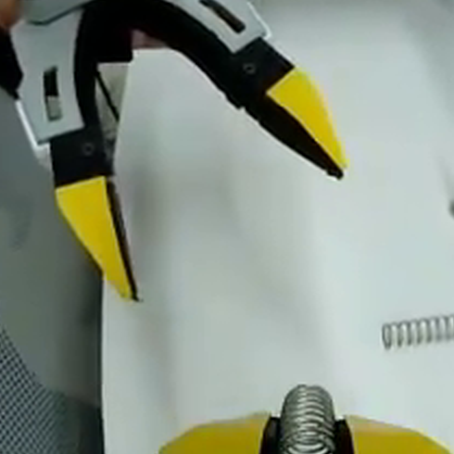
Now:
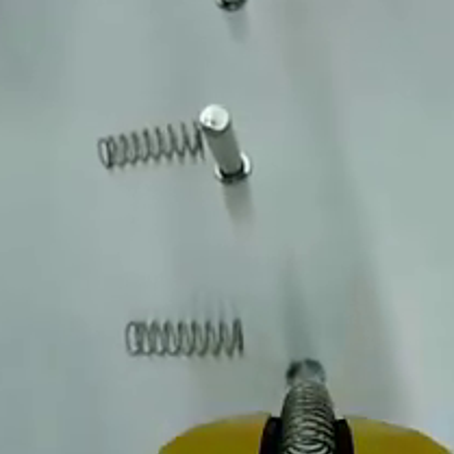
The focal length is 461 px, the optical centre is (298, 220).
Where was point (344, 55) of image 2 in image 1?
out of view
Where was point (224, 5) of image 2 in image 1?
out of view
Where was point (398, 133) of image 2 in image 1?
out of view
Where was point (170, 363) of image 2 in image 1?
out of view
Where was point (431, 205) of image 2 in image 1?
out of view
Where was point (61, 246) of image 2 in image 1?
hidden
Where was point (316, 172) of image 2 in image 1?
out of view
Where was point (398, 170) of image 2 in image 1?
out of view
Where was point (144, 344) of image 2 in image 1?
out of view
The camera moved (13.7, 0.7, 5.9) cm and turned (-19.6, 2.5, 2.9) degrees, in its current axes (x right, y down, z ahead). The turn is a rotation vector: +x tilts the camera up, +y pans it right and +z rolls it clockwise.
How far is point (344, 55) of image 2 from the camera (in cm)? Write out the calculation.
In image 1: out of view, so can't triangulate
Depth by eye ≈ 23.4 cm
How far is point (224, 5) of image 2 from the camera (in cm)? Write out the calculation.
In image 1: out of view, so can't triangulate
Depth by eye ≈ 23.9 cm
